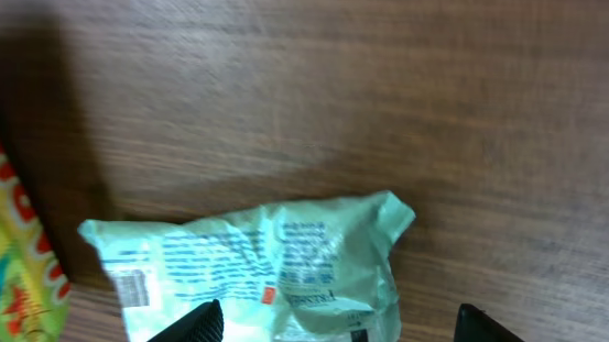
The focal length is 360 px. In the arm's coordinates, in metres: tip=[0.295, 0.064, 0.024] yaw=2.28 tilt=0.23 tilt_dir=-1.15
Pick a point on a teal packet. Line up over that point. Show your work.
Teal packet: pixel (286, 260)
Going straight down, the gripper lands at: (347, 288)
Offset right in the picture ~ -0.020 m
Offset up in the picture ~ 0.006 m
Picture right, in the arm's axes = (cos(yaw), sin(yaw)) = (cos(2.28), sin(2.28)) = (-0.651, 0.759)
Picture up, in the arm's axes = (-sin(yaw), cos(yaw)) = (-0.759, -0.651)
Move = offset right * picture right + offset up * picture up = -0.020 * (-0.651, 0.759) + 0.006 * (-0.759, -0.651) = (0.008, -0.019) m
Goal = tip + move = (0.295, 0.064) + (0.008, -0.019) = (0.303, 0.045) m
Length of the move = sqrt(0.008**2 + (-0.019)**2) = 0.021 m
Lined up already (within 0.02 m)? 0.021 >= 0.02, so no
